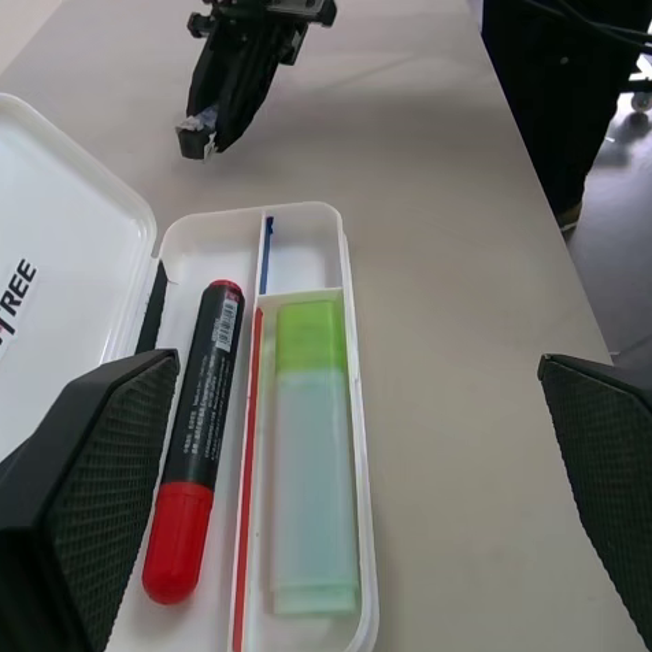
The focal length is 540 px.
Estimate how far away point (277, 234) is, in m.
0.26
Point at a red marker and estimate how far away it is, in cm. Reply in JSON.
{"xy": [174, 560], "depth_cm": 15.5}
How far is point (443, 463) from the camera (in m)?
0.18
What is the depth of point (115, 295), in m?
0.23
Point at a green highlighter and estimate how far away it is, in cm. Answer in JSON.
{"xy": [314, 574], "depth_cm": 15.4}
